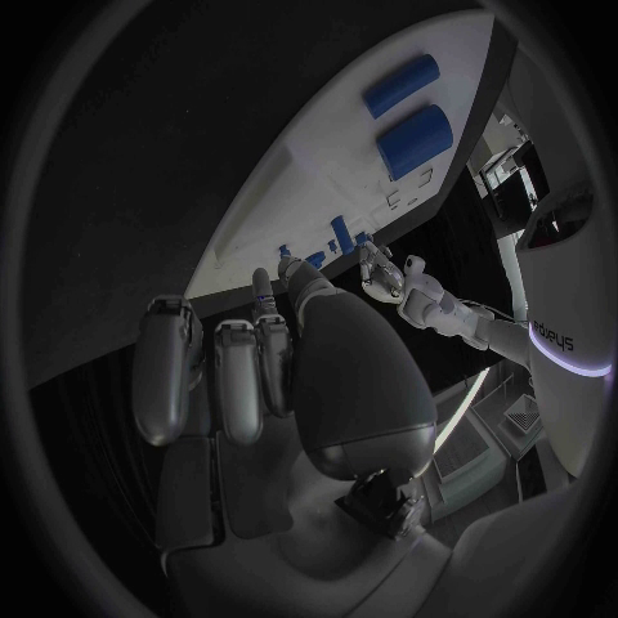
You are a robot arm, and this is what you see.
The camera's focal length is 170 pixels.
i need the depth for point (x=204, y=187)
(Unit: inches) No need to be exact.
around 4in
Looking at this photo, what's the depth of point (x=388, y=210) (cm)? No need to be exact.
around 28cm
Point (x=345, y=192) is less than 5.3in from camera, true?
nope
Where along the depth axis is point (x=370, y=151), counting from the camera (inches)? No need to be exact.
around 5in
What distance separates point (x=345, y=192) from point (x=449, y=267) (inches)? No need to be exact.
around 61in
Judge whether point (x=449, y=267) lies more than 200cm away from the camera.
nope
